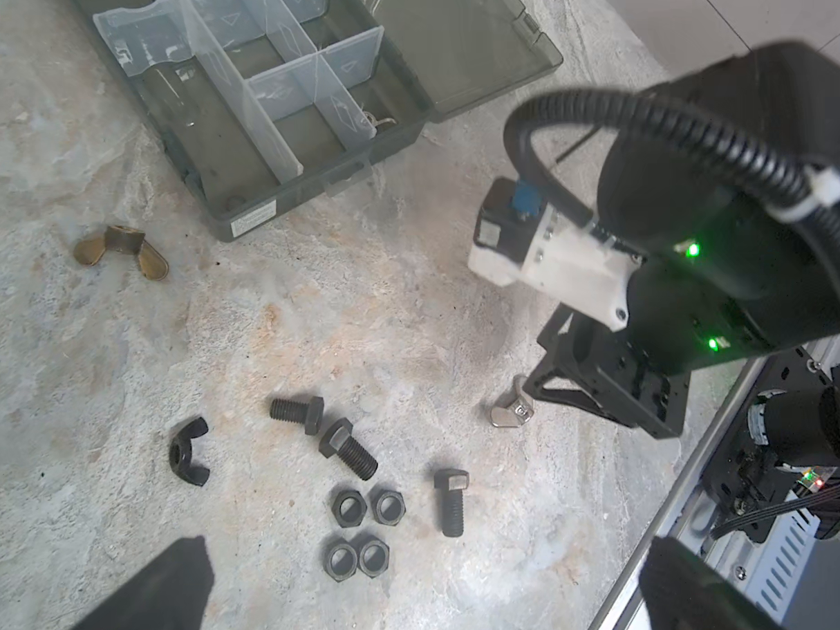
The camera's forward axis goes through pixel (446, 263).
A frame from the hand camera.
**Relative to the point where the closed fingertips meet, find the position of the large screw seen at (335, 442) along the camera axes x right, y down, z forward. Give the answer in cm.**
(-5.9, 4.0, 21.2)

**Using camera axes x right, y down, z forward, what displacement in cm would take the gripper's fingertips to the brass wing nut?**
(-20.1, -8.5, 21.5)

